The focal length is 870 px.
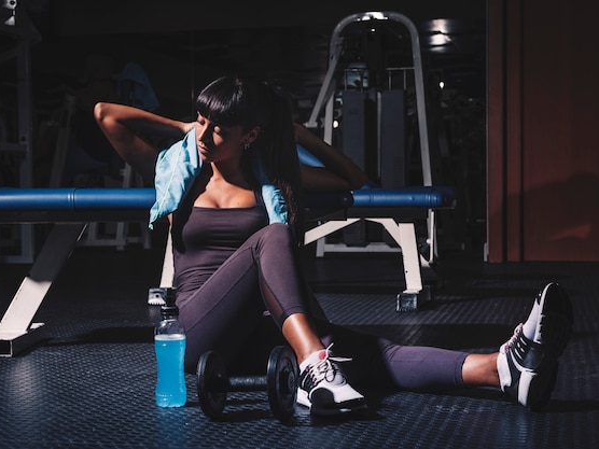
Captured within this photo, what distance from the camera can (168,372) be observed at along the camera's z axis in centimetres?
183

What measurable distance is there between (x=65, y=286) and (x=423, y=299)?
1871mm

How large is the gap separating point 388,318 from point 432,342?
20.6 inches

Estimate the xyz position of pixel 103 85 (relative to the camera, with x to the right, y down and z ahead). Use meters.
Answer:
(-1.44, -1.02, 6.37)

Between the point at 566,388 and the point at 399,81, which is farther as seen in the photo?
the point at 399,81

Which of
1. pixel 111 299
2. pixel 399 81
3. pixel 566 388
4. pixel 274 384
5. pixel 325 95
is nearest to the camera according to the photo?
pixel 274 384

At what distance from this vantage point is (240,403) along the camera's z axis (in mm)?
1871

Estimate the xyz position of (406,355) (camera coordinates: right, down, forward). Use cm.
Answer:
(23, 28, 186)

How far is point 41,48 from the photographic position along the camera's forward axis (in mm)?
9741

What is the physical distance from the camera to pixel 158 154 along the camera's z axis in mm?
2138

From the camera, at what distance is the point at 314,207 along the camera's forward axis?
7.59ft

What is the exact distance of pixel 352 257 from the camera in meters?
6.09

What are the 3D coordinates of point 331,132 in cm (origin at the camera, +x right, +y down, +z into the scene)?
(18, -53, 506)

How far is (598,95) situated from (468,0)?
330 centimetres

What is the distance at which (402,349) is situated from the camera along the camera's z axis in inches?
73.6

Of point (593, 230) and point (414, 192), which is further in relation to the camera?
point (593, 230)

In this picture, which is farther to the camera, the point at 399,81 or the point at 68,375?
the point at 399,81

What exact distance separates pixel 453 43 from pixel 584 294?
5.58 m

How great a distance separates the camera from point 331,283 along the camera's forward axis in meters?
4.34

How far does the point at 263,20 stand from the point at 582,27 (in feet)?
13.8

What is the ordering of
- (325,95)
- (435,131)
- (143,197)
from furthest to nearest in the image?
1. (435,131)
2. (325,95)
3. (143,197)

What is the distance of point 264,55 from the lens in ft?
30.5

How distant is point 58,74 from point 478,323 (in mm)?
7774
